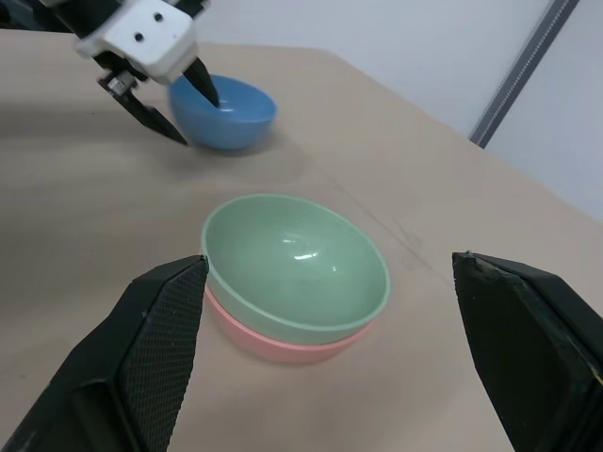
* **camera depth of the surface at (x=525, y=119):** 82.2 cm
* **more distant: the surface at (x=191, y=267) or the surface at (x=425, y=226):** the surface at (x=425, y=226)
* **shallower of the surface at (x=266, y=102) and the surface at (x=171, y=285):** the surface at (x=171, y=285)
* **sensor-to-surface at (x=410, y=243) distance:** 39.0 cm
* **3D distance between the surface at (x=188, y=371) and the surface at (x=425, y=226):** 38.1 cm
